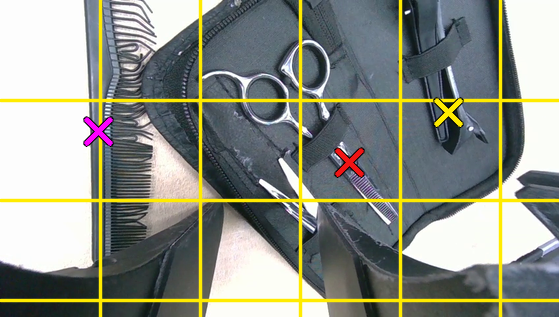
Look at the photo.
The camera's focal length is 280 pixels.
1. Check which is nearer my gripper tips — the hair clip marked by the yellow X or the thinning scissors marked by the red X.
The thinning scissors is the nearer one.
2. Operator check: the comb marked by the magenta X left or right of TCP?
Left!
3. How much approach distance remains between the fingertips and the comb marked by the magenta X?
About 0.4 in.
